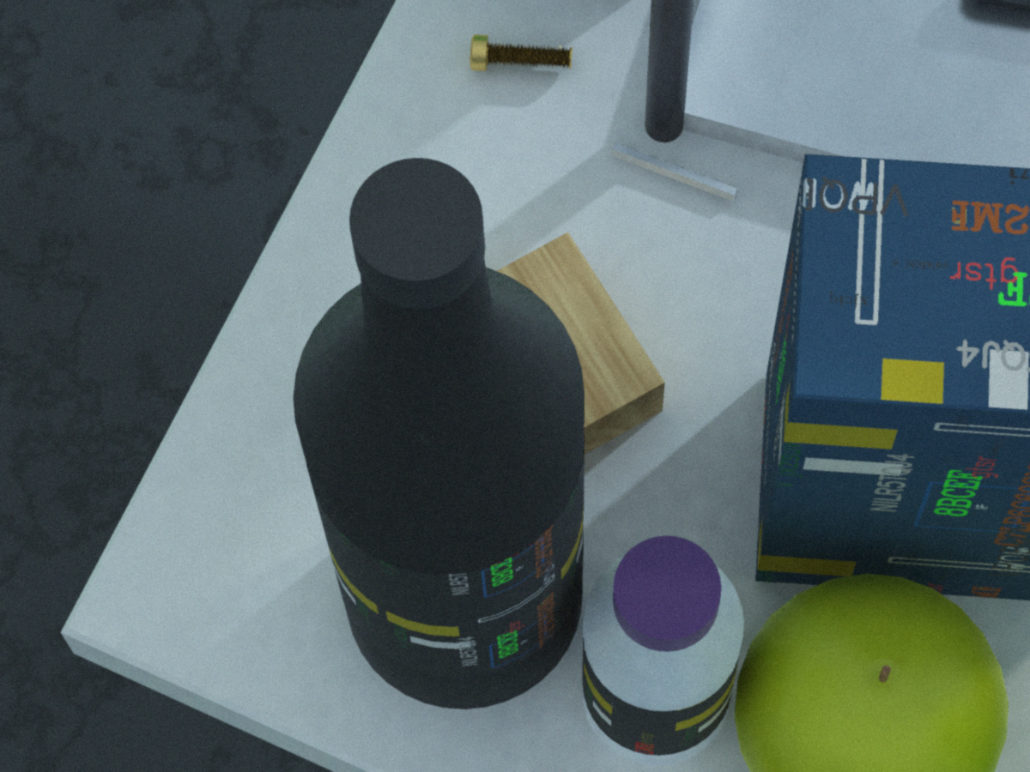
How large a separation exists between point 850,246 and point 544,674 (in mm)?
203

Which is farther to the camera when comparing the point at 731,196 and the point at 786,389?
the point at 731,196

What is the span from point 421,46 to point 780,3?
123 mm

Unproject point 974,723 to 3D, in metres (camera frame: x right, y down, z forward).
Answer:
(0.134, 0.098, 0.851)

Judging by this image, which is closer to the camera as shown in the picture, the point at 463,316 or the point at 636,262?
the point at 463,316

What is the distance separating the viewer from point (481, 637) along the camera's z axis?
0.845 metres

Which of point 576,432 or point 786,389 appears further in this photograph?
point 786,389

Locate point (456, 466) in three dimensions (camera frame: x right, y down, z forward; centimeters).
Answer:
(-1.5, 2.0, 73.0)

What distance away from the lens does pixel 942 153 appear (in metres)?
0.970

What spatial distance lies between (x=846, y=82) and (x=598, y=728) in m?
0.237

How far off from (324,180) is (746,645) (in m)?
0.213

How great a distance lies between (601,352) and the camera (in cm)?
93.4

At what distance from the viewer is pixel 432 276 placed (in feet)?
2.126

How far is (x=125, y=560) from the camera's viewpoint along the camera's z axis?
3.089ft

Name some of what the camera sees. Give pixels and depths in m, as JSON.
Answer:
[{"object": "bottle", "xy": [660, 652], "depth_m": 0.820}]

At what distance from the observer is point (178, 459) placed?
0.953 meters

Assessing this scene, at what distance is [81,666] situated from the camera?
1620 mm

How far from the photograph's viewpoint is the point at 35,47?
5.749 feet
